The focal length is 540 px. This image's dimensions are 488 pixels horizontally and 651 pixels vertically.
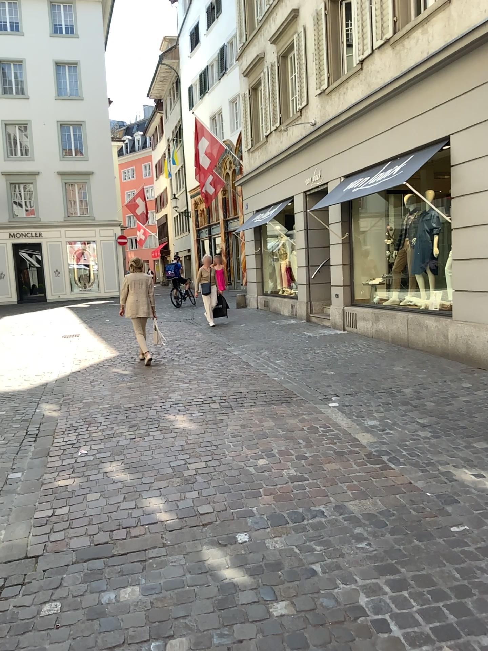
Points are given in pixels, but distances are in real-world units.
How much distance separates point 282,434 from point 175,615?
2.35 meters

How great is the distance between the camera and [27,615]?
7.90 feet

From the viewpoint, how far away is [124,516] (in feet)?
10.8

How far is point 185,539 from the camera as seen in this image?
9.77 ft

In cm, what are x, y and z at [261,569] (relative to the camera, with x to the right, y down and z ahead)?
(8, 120, 265)

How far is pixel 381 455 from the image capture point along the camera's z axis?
13.4 feet

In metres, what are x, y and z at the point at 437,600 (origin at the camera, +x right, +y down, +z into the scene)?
(0.84, 1.20, 2.36)

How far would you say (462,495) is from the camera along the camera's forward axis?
3381 mm

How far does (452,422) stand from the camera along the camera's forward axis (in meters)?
4.81

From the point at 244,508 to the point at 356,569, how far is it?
0.87 m

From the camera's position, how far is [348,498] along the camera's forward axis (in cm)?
337

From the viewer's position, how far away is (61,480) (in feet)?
12.7

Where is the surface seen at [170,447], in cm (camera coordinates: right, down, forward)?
(-60, 100, 439)

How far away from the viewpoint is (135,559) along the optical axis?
2.82m
